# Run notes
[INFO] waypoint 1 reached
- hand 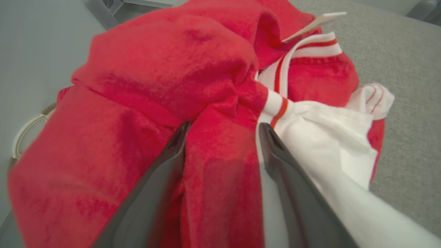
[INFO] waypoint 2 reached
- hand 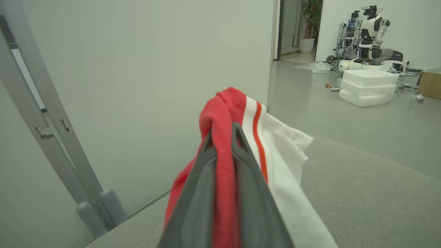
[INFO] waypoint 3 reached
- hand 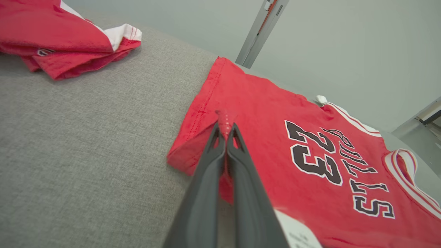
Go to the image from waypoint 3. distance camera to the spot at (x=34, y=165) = 4.5 in
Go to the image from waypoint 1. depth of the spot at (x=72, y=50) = 16.7 in
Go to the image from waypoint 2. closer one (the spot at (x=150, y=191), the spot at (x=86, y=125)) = The spot at (x=86, y=125)
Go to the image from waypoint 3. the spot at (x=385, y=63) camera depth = 26.9 in
